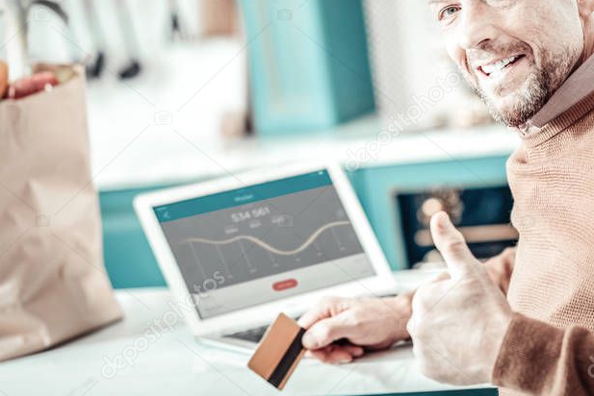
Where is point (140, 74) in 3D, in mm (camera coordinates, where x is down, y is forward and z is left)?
(-410, 3775, 519)

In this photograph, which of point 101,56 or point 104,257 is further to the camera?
point 101,56

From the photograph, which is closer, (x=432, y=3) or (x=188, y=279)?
(x=432, y=3)

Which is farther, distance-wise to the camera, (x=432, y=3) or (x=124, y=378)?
(x=124, y=378)

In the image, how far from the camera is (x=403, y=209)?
9.66 ft

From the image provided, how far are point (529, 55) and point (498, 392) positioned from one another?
39 cm

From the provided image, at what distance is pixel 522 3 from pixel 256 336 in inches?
23.0

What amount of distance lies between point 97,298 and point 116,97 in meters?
2.25

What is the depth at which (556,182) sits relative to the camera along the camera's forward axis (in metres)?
1.17

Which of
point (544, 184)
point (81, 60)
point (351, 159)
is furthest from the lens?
point (81, 60)

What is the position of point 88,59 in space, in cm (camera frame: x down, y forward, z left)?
(-44, 358, 66)

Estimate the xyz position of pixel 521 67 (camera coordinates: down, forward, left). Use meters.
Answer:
(-0.14, 1.19, -0.24)

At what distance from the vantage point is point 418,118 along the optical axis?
10.6 ft

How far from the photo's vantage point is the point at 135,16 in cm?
374

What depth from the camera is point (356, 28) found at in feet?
11.2

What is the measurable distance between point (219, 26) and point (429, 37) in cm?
67

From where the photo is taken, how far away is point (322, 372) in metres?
1.37

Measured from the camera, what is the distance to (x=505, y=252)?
1.53 m

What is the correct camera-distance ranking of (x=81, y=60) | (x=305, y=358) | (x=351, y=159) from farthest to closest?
(x=81, y=60) → (x=351, y=159) → (x=305, y=358)

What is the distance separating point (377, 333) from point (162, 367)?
29 centimetres

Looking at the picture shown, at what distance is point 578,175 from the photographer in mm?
1130

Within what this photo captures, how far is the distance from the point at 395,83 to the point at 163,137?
0.83m

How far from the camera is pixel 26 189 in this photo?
1.56 m
